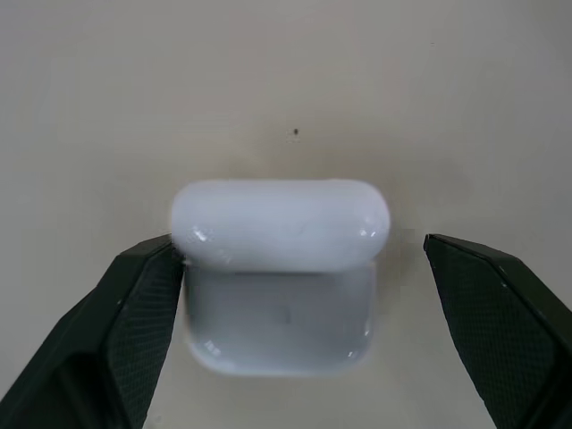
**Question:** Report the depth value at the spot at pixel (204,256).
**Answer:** approx. 8 centimetres

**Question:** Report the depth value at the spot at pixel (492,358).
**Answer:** approx. 7 centimetres

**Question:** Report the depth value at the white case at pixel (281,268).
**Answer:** approx. 8 centimetres

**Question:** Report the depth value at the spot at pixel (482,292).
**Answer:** approx. 7 centimetres

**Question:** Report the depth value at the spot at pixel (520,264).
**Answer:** approx. 7 centimetres

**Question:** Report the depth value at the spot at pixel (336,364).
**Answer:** approx. 9 centimetres

